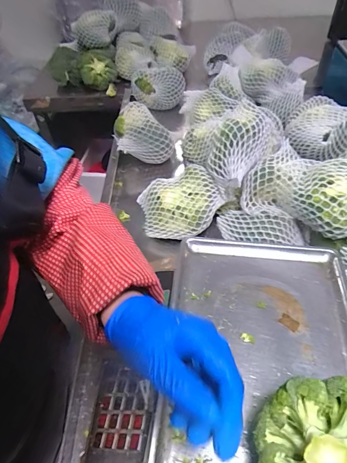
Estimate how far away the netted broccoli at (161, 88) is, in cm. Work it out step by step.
Edges: (130, 88), (185, 88)
True size ≈ 17.1 cm
Apparent size = 185 − 130 = 55 px
Focal length ≈ 320 px
Distance = focal length × true size / apparent size = 320 × 17.1 / 55 = 99.5 cm
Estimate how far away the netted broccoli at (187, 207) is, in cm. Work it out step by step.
Edges: (144, 221), (238, 181)
True size ≈ 20.5 cm
Apparent size = √((238 − 144)² + (221 − 181)²) = 102 px
Distance = focal length × true size / apparent size = 320 × 20.5 / 102 = 64.3 cm
